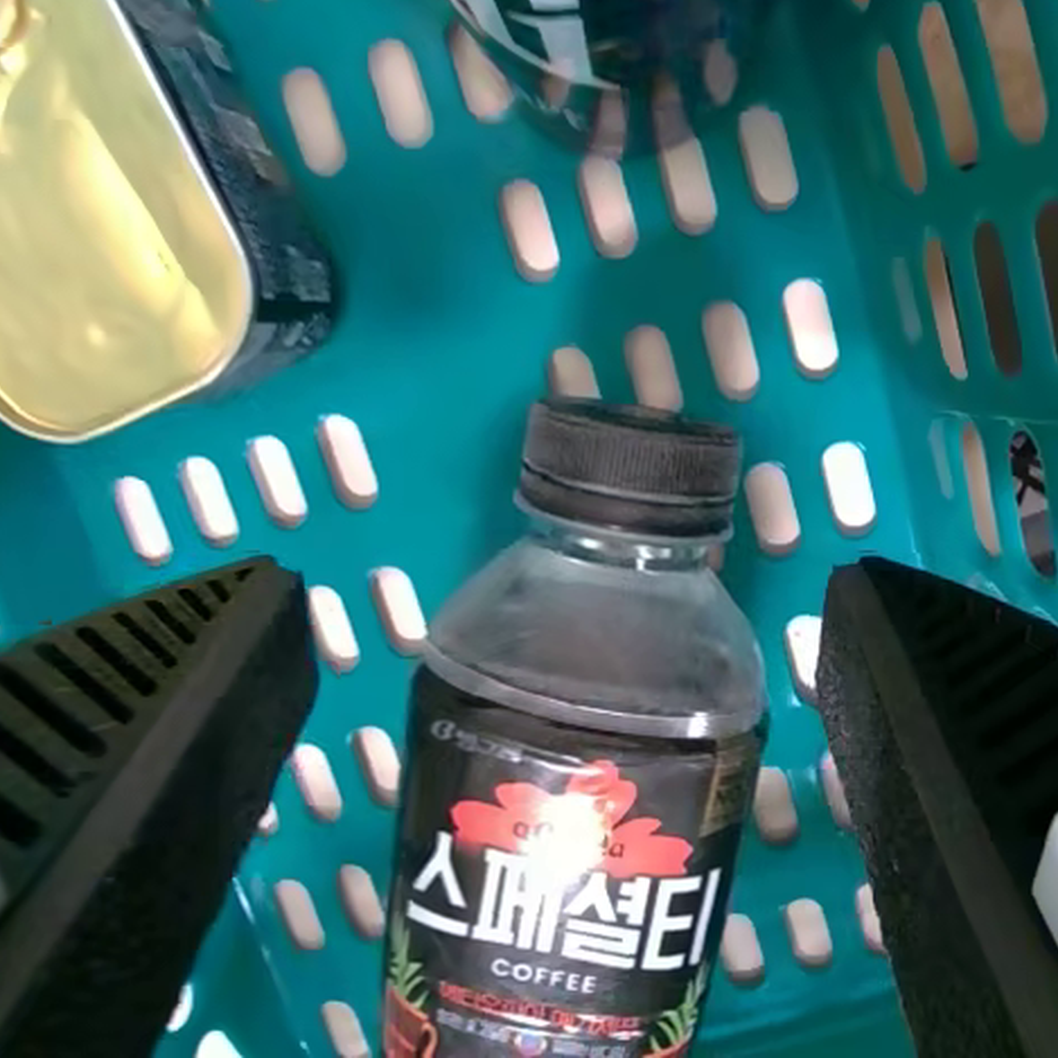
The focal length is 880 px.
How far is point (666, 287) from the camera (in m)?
0.194
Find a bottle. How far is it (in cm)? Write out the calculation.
Pixel: (562, 878)
Edges: (408, 722), (758, 758)
Size in the image = √((758 - 408)² + (758 - 722)²) = 352 px
Physical size ≈ 6.0 cm
Distance = focal length · physical size / size in the image = 880 · 6.0 / 352 = 15.0 cm
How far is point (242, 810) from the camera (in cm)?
9.9
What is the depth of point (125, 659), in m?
0.095
